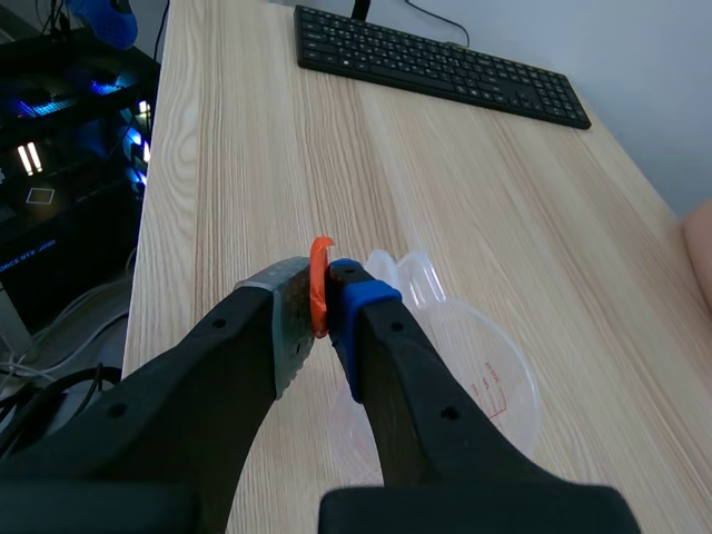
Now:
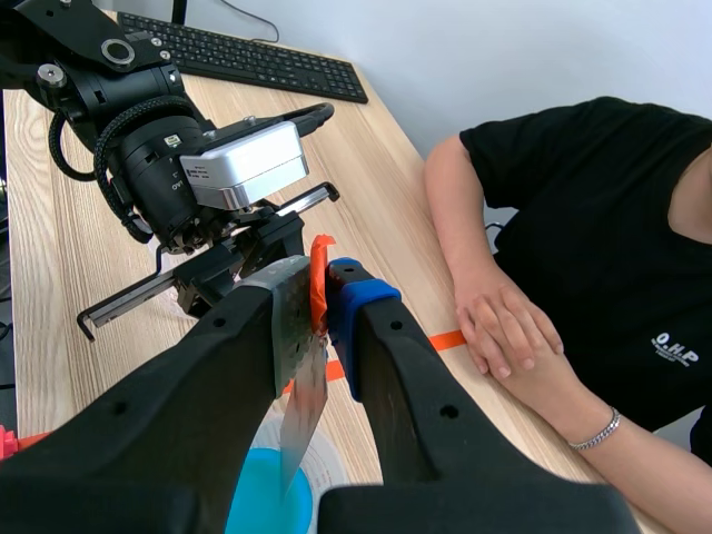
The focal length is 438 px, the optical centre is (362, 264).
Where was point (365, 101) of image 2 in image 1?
[587, 126]
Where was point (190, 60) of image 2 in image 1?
[376, 65]
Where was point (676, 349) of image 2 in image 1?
out of view
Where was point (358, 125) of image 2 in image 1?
[581, 156]
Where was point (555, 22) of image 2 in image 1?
out of view
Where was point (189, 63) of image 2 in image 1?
[374, 69]
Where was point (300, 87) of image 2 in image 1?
[508, 104]
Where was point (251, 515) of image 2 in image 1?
out of view
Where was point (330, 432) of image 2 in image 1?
out of view
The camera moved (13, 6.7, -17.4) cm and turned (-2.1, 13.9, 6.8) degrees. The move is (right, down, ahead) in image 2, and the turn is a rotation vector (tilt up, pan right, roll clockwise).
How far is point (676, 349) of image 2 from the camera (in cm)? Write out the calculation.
In image 1: out of view, so can't triangulate
Depth ≈ 53.5 cm
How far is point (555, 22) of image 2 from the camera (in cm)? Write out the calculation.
In image 1: out of view, so can't triangulate
Depth ≈ 73.8 cm
